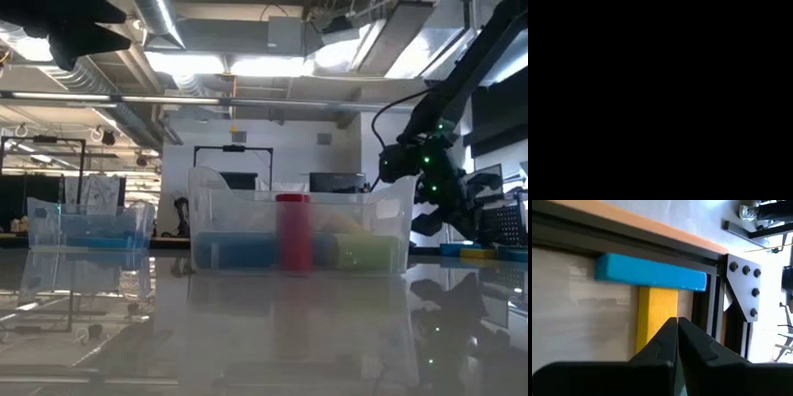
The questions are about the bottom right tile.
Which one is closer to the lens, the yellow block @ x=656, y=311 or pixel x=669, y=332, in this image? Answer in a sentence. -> Weighing the yellow block @ x=656, y=311 against pixel x=669, y=332 for camera distance, the nearer is pixel x=669, y=332.
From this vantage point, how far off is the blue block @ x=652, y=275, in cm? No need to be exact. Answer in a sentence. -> The z-distance from the camera to the blue block @ x=652, y=275 is 12cm.
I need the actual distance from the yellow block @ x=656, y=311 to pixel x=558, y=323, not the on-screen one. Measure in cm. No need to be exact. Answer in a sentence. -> Measured point to point, the yellow block @ x=656, y=311 and pixel x=558, y=323 are 6cm apart.
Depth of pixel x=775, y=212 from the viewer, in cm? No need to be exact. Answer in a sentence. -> Seen from the camera, pixel x=775, y=212 lies at a depth of 152cm.
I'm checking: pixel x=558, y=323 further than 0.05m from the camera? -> yes
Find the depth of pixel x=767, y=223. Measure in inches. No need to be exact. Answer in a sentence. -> Measured from the camera, pixel x=767, y=223 is 65in away.
